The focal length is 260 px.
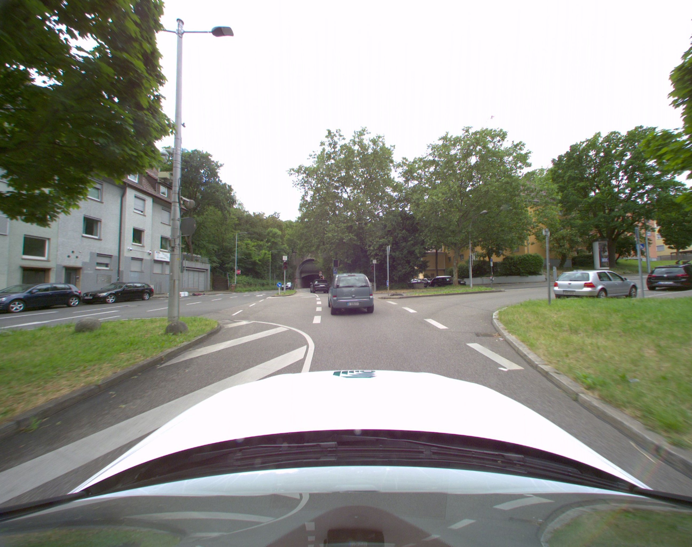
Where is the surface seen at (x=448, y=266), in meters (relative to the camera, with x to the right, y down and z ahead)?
(19.70, -1.04, 52.44)

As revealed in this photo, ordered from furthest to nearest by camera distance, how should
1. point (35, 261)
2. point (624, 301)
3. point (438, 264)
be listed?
point (438, 264)
point (35, 261)
point (624, 301)

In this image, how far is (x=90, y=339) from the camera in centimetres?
595

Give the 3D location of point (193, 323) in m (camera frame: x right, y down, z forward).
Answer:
(-4.55, 1.46, 7.50)

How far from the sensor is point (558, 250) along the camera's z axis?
34554 millimetres

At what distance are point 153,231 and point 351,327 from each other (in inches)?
1111

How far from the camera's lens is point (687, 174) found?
4.17 meters

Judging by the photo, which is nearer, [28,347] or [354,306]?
[28,347]

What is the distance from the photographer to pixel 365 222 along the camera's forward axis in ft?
105

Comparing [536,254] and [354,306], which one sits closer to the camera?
[354,306]

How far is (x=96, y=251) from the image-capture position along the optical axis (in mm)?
20676

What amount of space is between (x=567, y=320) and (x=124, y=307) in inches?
765

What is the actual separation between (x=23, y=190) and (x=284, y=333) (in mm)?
5601

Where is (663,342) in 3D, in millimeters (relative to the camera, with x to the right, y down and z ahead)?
(5181, 1157, 4298)

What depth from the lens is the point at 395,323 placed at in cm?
798

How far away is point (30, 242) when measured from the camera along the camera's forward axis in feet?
59.3

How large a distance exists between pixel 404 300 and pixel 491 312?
19.6ft

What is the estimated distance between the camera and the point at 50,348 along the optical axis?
5.01 metres

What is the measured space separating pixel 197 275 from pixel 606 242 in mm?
53718

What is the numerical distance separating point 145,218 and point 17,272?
10.4 metres

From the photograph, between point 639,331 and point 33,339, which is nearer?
point 639,331

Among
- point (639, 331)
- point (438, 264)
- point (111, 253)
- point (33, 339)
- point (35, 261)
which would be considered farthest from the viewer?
point (438, 264)

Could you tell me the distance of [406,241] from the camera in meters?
27.6
